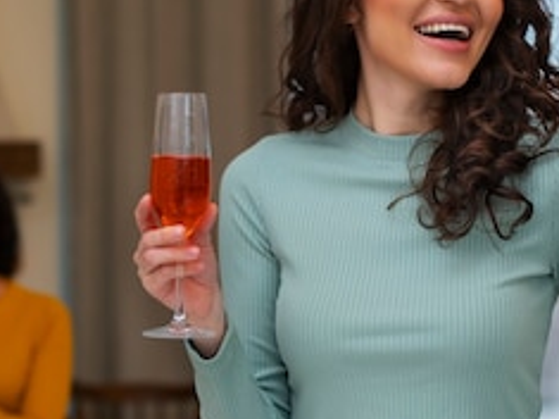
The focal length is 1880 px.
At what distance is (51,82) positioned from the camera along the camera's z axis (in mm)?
6000

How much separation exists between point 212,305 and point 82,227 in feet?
13.5

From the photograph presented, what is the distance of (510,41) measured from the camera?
1857mm

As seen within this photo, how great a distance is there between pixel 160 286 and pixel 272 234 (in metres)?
0.16

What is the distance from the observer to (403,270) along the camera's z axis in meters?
1.76

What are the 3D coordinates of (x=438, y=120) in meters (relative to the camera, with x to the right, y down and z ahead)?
(0.16, -0.09, 1.86)

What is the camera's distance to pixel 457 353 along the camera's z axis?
68.3 inches

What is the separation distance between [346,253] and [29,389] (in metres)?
1.96

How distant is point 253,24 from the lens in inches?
234

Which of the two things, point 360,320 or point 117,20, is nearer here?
point 360,320

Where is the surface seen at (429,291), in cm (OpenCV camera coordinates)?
(14, 8, 175)

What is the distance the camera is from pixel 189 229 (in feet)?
5.81

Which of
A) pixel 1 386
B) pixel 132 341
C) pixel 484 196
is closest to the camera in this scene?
pixel 484 196

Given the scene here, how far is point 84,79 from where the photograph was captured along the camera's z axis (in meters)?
5.87

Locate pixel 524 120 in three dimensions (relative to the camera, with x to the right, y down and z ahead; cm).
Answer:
(23, -8, 181)

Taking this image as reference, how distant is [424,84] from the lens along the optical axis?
1.81m

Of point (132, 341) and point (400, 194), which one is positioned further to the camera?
point (132, 341)

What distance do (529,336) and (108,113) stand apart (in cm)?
422

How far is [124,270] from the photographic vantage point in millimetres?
5839

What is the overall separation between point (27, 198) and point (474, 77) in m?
4.24

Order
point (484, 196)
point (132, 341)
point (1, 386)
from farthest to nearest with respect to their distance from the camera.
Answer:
1. point (132, 341)
2. point (1, 386)
3. point (484, 196)

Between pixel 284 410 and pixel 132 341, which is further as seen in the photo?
pixel 132 341

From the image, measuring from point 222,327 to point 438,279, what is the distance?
0.21 m
